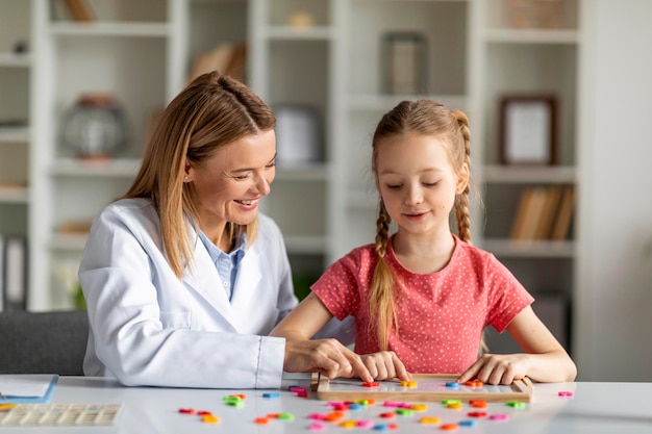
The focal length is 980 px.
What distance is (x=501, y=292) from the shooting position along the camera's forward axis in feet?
5.82

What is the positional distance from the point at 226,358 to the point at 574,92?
333cm

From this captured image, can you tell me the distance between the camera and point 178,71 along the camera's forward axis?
4.34 metres

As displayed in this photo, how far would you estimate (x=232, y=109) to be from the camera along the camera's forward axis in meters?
1.82

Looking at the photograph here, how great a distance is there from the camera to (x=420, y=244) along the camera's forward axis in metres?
1.79

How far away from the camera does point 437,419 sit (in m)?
1.34

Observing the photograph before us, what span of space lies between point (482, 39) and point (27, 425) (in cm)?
334

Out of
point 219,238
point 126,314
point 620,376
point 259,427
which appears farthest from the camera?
point 620,376

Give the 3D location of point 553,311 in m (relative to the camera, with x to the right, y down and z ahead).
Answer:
(1.00, 0.42, 4.29)

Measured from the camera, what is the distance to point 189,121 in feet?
5.98

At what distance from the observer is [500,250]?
436 centimetres

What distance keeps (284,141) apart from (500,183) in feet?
3.43

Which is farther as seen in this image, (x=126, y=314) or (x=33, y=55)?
(x=33, y=55)

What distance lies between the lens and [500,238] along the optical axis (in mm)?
4590

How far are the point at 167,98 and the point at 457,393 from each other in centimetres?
323

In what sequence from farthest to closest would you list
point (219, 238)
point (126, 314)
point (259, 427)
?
1. point (219, 238)
2. point (126, 314)
3. point (259, 427)

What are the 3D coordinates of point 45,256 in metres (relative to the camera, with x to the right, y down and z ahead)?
(-1.29, 0.18, 4.48)

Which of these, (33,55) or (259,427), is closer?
(259,427)

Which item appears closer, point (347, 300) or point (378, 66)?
point (347, 300)

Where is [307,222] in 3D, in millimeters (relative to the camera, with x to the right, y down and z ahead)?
(-87, 25, 4660)

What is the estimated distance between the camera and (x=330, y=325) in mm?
1931

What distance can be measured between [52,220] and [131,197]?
111 inches

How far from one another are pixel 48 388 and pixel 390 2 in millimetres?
3401
